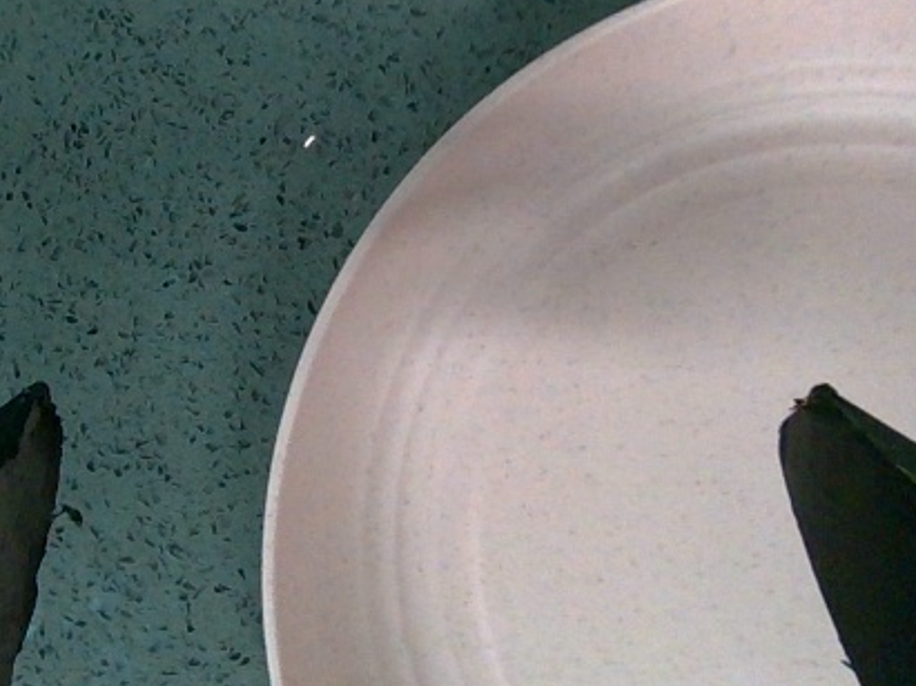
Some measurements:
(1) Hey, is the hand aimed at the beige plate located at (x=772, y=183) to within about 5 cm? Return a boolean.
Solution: False
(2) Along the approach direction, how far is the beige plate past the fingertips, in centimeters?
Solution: 8.4 cm
